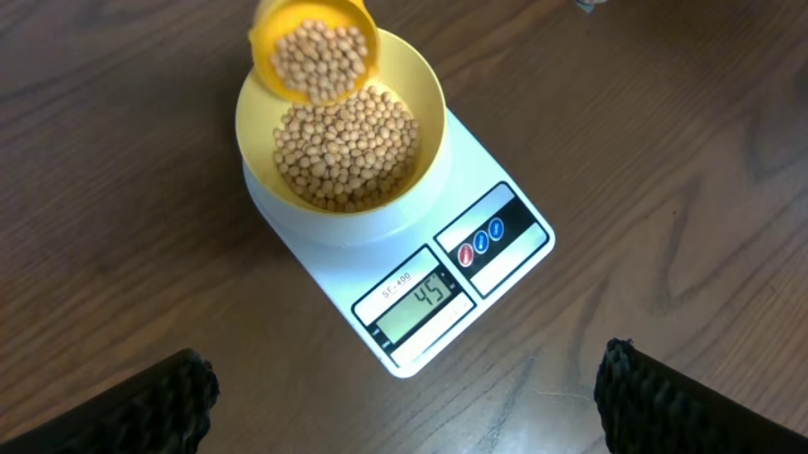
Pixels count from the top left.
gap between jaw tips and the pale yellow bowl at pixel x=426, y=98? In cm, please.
19.4
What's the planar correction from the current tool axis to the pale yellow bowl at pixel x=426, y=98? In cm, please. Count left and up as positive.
[-1.2, 3.2]
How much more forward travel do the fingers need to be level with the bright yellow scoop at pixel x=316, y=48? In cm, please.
19.3
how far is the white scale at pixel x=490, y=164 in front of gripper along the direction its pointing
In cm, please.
21.7
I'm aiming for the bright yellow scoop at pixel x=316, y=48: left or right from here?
left
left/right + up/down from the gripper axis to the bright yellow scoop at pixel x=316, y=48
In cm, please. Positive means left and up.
[5.4, 6.1]
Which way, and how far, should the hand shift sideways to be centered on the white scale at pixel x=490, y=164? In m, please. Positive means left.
-0.061
